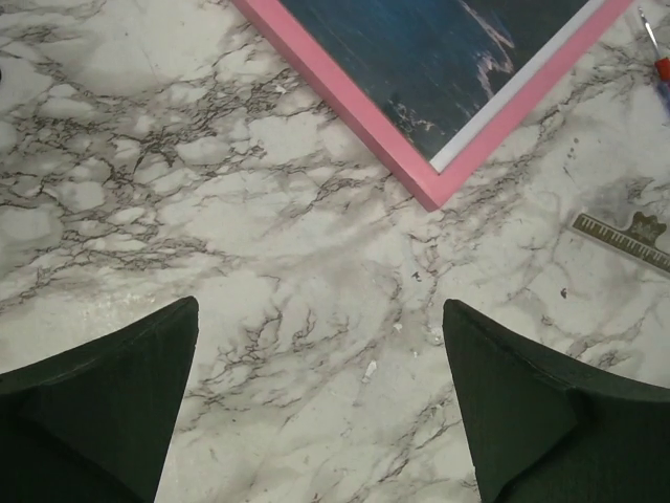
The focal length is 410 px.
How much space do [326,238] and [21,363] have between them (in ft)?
0.772

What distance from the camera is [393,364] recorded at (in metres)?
0.343

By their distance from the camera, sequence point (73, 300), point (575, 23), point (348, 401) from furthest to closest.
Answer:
point (575, 23) → point (348, 401) → point (73, 300)

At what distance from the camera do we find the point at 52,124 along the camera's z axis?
301 millimetres

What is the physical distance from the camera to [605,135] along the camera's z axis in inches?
16.53

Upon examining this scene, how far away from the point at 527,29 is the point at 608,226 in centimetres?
21.1

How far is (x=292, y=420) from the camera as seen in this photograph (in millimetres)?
320

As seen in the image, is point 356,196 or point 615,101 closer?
point 356,196

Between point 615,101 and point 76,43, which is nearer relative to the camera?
point 76,43

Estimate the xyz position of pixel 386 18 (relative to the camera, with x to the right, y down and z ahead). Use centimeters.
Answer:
(4.3, -21.1, 36.1)

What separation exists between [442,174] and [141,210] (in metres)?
0.244

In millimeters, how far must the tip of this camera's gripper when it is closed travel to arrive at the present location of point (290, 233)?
191

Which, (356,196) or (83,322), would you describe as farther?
(356,196)

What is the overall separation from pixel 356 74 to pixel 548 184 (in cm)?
21.3

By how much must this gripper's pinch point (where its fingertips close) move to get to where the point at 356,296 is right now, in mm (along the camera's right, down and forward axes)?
(22, 14, 193)

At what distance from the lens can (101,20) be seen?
0.316 meters

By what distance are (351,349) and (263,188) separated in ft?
0.490

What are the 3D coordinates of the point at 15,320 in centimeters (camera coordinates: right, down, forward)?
(-22.6, 4.4, 28.3)

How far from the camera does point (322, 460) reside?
0.323 metres

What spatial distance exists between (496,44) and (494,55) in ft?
0.038

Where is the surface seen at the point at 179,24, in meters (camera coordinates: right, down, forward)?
(-0.129, -0.188, 0.330)

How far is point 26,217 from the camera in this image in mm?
291

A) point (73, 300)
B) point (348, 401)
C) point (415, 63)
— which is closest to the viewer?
point (73, 300)

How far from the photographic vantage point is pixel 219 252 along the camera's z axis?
1.049ft

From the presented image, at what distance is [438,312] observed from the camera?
1.172 feet

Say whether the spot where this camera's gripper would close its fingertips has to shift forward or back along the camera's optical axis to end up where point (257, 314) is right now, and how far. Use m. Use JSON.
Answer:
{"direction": "forward", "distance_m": 0.173}

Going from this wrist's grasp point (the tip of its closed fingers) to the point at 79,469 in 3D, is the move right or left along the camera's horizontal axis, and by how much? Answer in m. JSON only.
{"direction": "left", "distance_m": 0.045}
